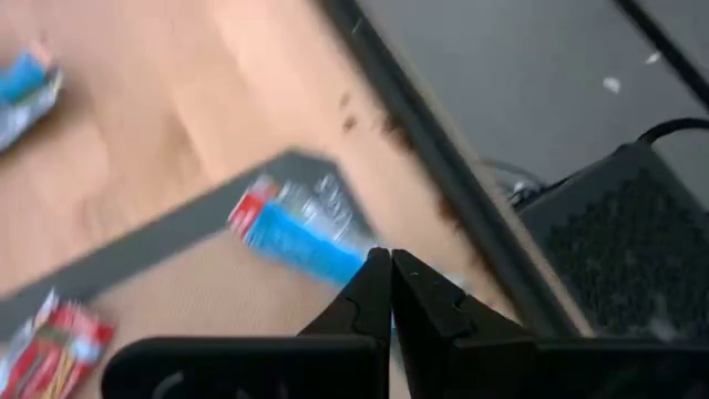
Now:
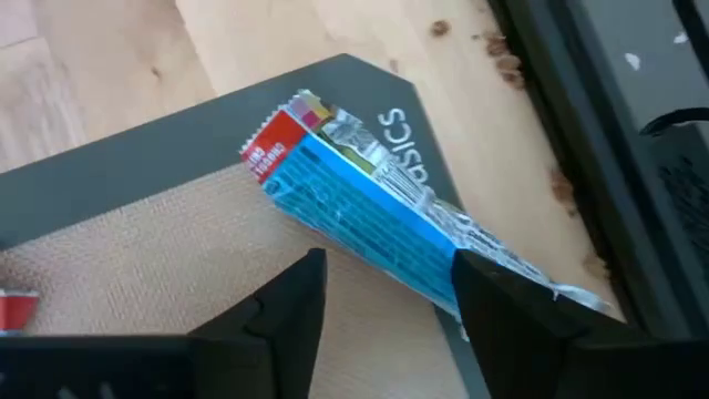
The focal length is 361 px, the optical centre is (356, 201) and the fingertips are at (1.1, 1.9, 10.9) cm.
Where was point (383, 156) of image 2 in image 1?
[313, 210]
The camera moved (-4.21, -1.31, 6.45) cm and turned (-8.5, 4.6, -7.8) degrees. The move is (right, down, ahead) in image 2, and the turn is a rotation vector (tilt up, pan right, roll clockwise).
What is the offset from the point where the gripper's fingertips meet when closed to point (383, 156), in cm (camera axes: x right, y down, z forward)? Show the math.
In image 1: (313, 210)
Lens distortion: small
Without the rotation = (313, 210) rotated by (8.5, -4.6, 7.8) degrees = (286, 148)
Parallax in x = 286 − 383 = -97 px
Pixels from centre = 286 − 356 = -70 px
Depth = (focal length × move right − pixels from centre × move ahead) ÷ parallax = (361 × (-4.21) − (-70) × 6.45) ÷ (-97) = (-1519.81 − (-451.5)) ÷ (-97) = -1068.31 ÷ (-97) = 11.0 cm
Right of the camera = (x − centre x) × depth ÷ focal length = (383 − 356) × 11.0 ÷ 361 = 0.8 cm
Down from the camera = (y − centre y) × depth ÷ focal length = (156 − 201) × 11.0 ÷ 361 = -1.4 cm
From the fingertips = (right, down, depth) − fingertips = (0.8, -1.4, 11.0) − (1.1, 1.9, 10.9) = (-0.3, -3.3, 0.1) cm
Would the fingertips close on that exact spot? no
